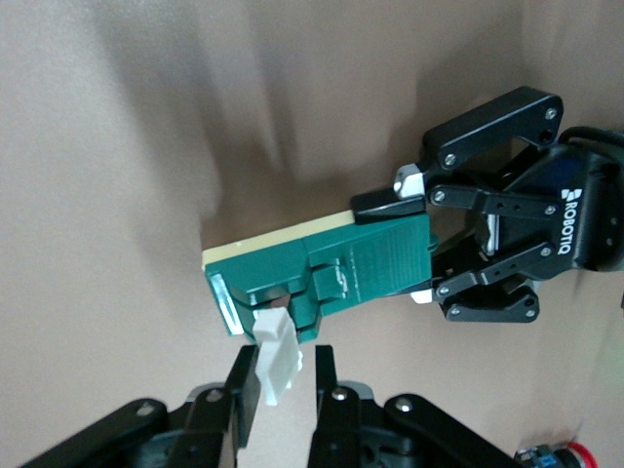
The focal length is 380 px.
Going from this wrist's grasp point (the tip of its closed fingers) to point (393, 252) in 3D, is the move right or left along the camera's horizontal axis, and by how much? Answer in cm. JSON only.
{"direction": "right", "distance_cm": 5.2}

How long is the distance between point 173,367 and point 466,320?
0.18 m

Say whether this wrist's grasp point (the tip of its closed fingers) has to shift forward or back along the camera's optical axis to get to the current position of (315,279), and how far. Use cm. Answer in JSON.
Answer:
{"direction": "forward", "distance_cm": 2.6}

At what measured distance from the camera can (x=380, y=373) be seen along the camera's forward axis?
11.10 inches

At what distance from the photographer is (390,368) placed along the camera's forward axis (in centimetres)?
28.2

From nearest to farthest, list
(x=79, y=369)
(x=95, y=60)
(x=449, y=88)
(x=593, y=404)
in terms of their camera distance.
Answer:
1. (x=95, y=60)
2. (x=449, y=88)
3. (x=79, y=369)
4. (x=593, y=404)

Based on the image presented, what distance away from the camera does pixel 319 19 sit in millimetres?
165

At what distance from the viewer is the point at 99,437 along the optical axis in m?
0.10

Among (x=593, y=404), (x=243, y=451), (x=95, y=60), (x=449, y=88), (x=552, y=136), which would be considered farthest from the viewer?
(x=593, y=404)

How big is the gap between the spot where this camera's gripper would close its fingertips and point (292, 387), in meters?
0.11

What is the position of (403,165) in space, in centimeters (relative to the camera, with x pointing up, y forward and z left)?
(3.9, 20.7, -4.9)

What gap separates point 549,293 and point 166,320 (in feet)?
0.90

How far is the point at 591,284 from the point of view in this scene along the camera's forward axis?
0.29 m

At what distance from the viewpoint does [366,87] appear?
0.18 meters

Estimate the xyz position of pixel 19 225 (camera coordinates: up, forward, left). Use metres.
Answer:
(0.005, 0.175, 0.138)

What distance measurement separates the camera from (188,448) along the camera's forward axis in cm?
8.9

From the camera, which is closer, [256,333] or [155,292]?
[256,333]

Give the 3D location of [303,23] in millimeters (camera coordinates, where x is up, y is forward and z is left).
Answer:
(93, 164, 5)

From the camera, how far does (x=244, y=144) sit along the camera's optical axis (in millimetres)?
182

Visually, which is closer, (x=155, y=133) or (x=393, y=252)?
(x=155, y=133)

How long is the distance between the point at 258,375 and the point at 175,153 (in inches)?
4.21

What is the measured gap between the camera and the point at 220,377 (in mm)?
246

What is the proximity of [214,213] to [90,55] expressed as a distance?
0.278 ft

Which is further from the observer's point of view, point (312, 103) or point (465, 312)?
point (465, 312)

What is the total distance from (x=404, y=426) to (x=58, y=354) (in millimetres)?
200

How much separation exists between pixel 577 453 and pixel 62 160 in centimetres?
52.7

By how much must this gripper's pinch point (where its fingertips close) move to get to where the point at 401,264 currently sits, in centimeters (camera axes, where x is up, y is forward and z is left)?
(4.4, 3.9, -5.7)
